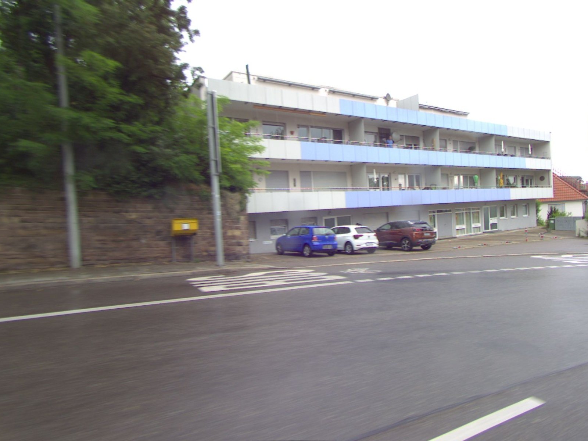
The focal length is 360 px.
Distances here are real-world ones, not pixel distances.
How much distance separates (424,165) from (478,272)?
19424mm

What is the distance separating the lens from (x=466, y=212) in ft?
105

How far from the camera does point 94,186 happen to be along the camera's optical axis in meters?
11.7

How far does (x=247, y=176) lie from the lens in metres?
14.0

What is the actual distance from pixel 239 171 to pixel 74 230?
6.72 metres

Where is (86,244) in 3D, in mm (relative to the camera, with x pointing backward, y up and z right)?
(-11480, -734, -6526)

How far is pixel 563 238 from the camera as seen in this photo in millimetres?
25143

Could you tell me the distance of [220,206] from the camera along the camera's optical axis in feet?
45.6

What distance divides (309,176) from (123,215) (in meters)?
12.9

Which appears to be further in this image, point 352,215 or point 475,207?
point 475,207

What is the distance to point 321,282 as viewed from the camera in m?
8.71

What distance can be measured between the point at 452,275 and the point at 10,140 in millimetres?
13194

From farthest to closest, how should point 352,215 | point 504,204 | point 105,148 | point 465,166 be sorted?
point 504,204
point 465,166
point 352,215
point 105,148

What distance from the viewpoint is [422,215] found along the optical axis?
28405 mm

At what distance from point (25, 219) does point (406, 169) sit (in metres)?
23.9

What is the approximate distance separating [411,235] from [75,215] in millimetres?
15137

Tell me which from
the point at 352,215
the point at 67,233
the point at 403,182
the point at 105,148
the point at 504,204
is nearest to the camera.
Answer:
the point at 67,233

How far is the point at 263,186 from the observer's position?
21.0 m

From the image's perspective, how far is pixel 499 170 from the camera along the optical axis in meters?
34.8

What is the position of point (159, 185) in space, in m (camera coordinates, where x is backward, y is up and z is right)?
(-12.58, 1.15, -4.64)

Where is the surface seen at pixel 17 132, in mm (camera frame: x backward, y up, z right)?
(-10686, 2451, -8066)

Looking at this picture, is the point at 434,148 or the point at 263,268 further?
the point at 434,148

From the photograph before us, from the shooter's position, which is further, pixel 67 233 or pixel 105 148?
pixel 105 148
